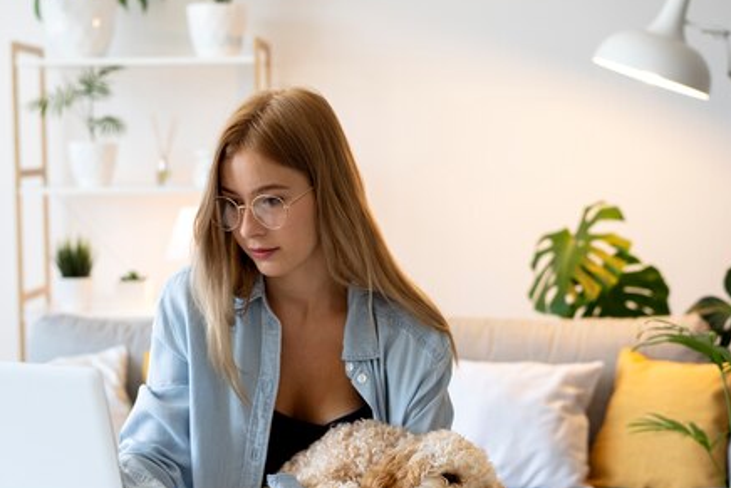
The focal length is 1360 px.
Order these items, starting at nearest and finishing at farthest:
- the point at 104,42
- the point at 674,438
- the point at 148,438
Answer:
the point at 148,438
the point at 674,438
the point at 104,42

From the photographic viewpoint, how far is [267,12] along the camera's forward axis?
4368 mm

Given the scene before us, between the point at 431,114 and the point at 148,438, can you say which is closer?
the point at 148,438

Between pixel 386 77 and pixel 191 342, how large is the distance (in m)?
2.40

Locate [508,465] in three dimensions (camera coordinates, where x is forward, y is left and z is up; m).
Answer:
(3.35, -0.35, -0.55)

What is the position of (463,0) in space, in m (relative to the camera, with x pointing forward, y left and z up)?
(4.28, -0.31, 0.76)

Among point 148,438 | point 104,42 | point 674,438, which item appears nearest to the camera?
point 148,438

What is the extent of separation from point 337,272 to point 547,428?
1373mm

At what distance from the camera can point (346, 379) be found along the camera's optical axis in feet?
6.95

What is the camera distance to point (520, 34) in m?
4.26

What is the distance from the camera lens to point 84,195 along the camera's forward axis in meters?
4.48

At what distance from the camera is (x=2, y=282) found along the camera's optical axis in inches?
180

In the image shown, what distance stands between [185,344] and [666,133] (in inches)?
99.1

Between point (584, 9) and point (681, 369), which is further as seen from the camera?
point (584, 9)

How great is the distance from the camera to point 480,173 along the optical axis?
14.2 feet

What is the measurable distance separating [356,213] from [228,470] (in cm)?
44

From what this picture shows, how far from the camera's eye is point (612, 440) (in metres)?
3.42

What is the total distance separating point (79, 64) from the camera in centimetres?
417

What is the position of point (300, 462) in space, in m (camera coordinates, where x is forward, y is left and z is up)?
(1.94, 0.09, -0.31)

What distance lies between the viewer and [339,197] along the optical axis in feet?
6.90

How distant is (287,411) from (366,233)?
30 cm

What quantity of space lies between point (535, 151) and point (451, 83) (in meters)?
0.34

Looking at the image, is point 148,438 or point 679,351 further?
point 679,351
